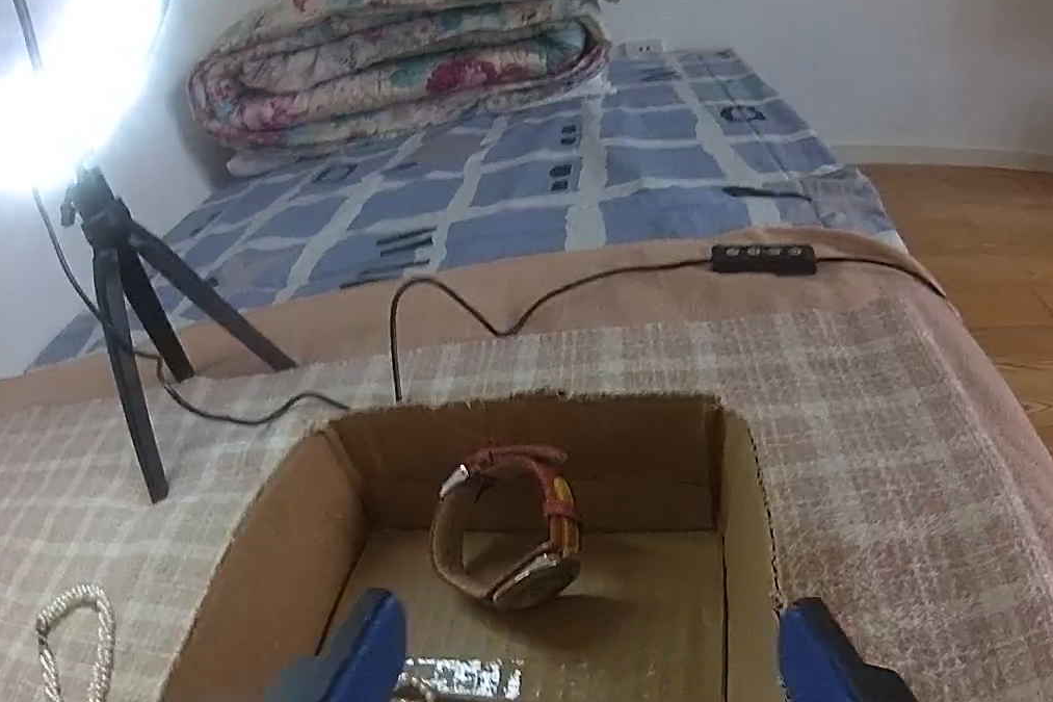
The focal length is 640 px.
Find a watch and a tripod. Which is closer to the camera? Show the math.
Watch: at (548, 566), depth: about 20.9 cm
Tripod: at (121, 241), depth: about 29.7 cm
Depths: 20.9 < 29.7
Closer: watch
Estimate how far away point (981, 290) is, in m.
0.93
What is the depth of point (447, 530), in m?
0.24
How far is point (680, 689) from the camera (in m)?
0.20
